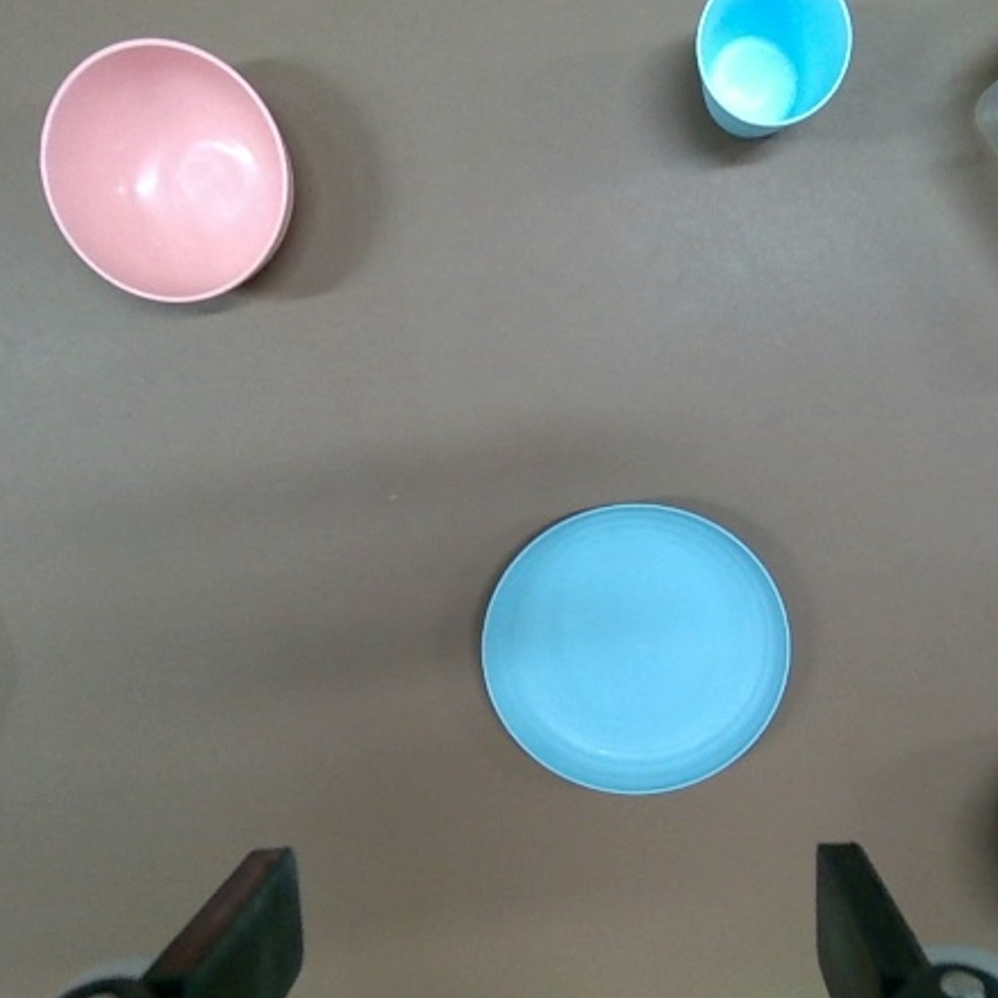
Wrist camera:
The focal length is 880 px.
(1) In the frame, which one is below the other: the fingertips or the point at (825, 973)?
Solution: The point at (825, 973)
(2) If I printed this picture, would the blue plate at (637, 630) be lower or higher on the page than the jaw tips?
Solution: Higher
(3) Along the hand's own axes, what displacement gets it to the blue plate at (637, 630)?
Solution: Right 2.7cm, then down 5.1cm, then forward 42.0cm
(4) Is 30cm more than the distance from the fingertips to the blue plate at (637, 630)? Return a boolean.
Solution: False
